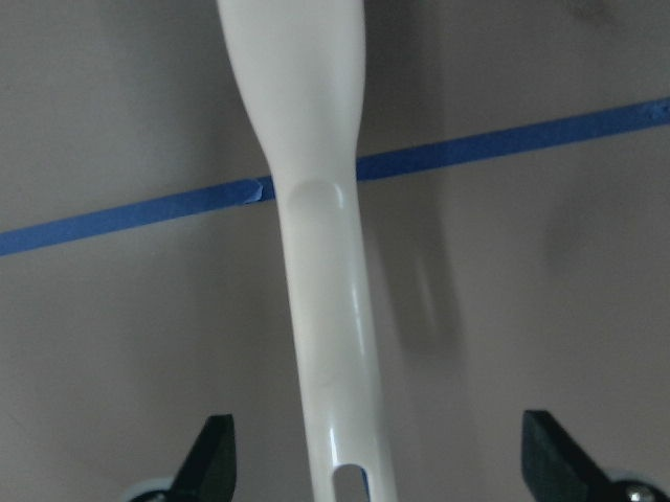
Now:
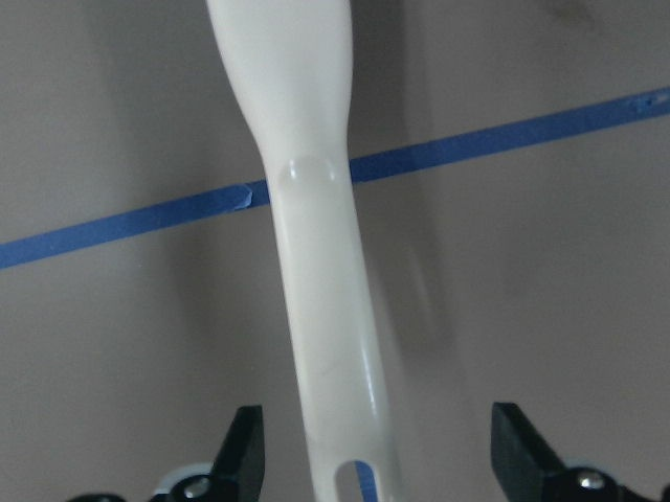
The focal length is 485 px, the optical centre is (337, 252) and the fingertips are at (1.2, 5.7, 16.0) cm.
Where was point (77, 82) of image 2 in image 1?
[92, 74]
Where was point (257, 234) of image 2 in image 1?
[267, 227]
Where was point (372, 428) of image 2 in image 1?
[368, 434]
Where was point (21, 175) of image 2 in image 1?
[38, 164]
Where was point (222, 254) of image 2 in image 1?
[232, 244]
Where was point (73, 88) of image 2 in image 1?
[88, 80]
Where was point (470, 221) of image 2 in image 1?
[476, 220]
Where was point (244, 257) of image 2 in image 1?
[253, 247]
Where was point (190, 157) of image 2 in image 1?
[202, 151]
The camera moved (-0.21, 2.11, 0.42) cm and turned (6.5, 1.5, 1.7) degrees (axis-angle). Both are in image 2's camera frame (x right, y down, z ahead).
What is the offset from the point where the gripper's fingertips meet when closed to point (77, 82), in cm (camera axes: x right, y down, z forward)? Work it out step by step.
Same point in image 1: (92, 74)
Lens distortion: small
Without the rotation = (92, 74) rotated by (-6.5, -1.5, -1.7) degrees = (80, 140)
Disparity in y = 140 - 82 = 58 px
Pixels from centre = 140 - 252 = -112 px
Depth = (focal length * move down - pixels from centre * move ahead) / disparity = (485 * 2.11 - (-112) * 0.42) / 58 = (1023.35 - (-47.04)) / 58 = 1070.39 / 58 = 18.5 cm
Right of the camera = (x - centre x) * depth / focal length = (77 - 337) * 18.5 / 485 = -9.9 cm
Down from the camera = (y - centre y) * depth / focal length = (82 - 252) * 18.5 / 485 = -6.5 cm
From the fingertips = (right, down, depth) - fingertips = (-9.9, -6.5, 18.5) - (1.2, 5.7, 16.0) = (-11.1, -12.2, 2.5) cm
Between the fingers? no
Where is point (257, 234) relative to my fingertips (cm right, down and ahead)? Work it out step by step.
Same point in image 1: (267, 227)
Lens distortion: small
Without the rotation = (267, 227) rotated by (-6.5, -1.5, -1.7) degrees = (254, 284)
Disparity in y = 284 - 234 = 50 px
Pixels from centre = 284 - 252 = 32 px
Depth = (focal length * move down - pixels from centre * move ahead) / disparity = (485 * 2.11 - 32 * 0.42) / 50 = (1023.35 - 13.44) / 50 = 1009.91 / 50 = 20.2 cm
Right of the camera = (x - centre x) * depth / focal length = (257 - 337) * 20.2 / 485 = -3.3 cm
Down from the camera = (y - centre y) * depth / focal length = (234 - 252) * 20.2 / 485 = -0.7 cm
From the fingertips = (right, down, depth) - fingertips = (-3.3, -0.7, 20.2) - (1.2, 5.7, 16.0) = (-4.5, -6.4, 4.2) cm
Between the fingers? no
